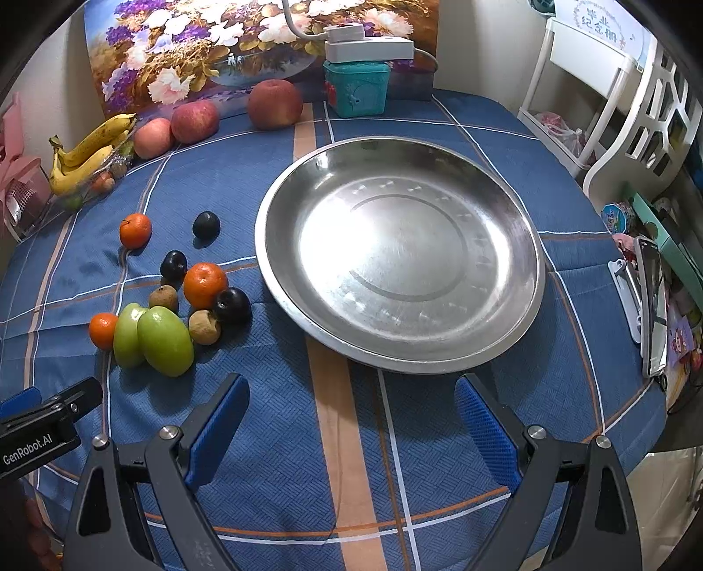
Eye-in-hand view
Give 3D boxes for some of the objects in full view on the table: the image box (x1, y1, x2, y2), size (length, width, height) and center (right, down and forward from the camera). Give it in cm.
1. green fruit: [137, 306, 194, 377]; [4.4, 3.9, 3.7]; [-12.9, 4.1, 15.8] cm
2. black plum: [212, 288, 251, 324]; [2.6, 2.1, 2.3]; [-8.4, 1.7, 18.0] cm
3. black plum: [192, 211, 221, 241]; [2.5, 2.2, 1.5]; [-13.5, -5.7, 22.3] cm
4. round metal tray: [255, 137, 545, 374]; [23.0, 22.9, 3.2]; [4.6, -4.6, 21.1] cm

